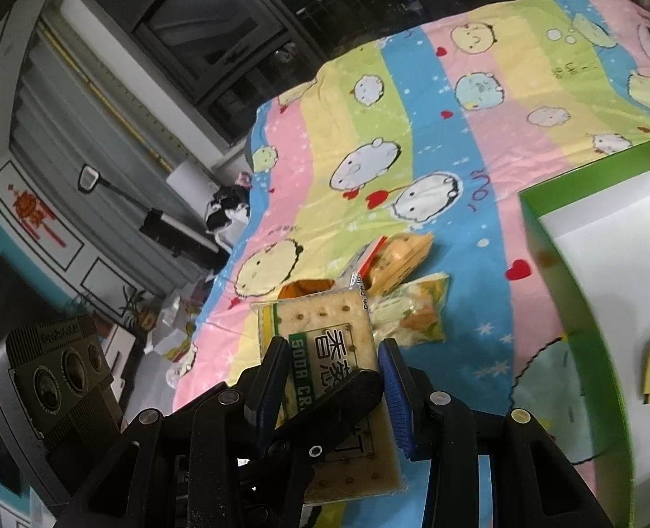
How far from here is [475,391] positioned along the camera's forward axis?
17.7 cm

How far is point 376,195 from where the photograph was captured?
0.445 m

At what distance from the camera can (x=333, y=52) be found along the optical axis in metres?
1.022

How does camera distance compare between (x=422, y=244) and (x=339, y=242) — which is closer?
(x=422, y=244)

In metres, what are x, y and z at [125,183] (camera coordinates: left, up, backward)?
(1.235, 0.504, -1.351)

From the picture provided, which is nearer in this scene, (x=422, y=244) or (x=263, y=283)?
(x=422, y=244)

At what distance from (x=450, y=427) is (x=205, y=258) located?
1.592m

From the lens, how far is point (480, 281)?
239mm

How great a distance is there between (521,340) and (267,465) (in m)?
0.207

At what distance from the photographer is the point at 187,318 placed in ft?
3.245

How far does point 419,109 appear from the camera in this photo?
1.671 ft

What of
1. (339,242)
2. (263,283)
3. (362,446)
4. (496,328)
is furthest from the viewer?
(263,283)

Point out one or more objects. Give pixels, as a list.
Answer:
- green-walled white box [605, 371]

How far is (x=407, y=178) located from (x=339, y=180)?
0.171m

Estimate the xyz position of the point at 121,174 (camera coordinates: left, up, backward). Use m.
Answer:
(1.237, 0.554, -1.302)

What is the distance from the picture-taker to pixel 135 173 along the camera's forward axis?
4.247 ft

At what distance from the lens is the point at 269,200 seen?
67.6 cm

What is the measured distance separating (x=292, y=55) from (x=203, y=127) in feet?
1.923
